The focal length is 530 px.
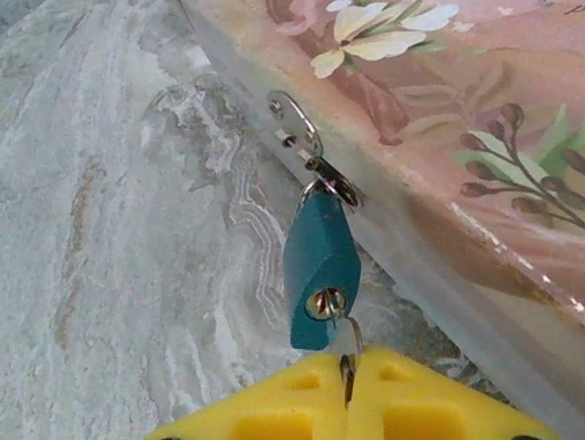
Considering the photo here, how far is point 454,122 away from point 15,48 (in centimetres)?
50.7

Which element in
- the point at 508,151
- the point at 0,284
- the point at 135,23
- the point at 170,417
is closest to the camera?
the point at 508,151

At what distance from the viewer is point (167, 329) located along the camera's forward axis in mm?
225

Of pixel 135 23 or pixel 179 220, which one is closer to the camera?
pixel 179 220

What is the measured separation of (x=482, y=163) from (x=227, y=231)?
0.521 ft

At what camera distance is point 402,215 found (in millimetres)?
112

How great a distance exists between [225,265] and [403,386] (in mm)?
157

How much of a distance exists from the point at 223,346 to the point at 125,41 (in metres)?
0.283

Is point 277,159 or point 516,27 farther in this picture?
point 277,159

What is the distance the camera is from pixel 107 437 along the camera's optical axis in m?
0.209

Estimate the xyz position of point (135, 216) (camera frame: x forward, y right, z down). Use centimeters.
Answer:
(27.5, -7.9, -0.2)

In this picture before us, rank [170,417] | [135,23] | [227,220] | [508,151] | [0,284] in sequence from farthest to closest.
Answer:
[135,23] → [0,284] → [227,220] → [170,417] → [508,151]

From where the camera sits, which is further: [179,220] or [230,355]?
[179,220]

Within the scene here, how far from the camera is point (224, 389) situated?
196 millimetres

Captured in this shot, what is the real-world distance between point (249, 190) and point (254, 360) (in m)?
0.081

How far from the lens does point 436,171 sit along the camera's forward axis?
98 millimetres

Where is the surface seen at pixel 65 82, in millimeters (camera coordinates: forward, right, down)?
(405, -169, -104)

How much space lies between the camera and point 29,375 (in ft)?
0.810

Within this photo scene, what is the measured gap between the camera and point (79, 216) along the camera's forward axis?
11.72 inches

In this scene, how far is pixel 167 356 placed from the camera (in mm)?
217

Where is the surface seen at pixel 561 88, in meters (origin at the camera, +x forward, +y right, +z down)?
(0.096, 0.052, -0.025)

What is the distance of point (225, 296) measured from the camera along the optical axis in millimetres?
219

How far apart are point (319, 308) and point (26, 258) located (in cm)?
24.3
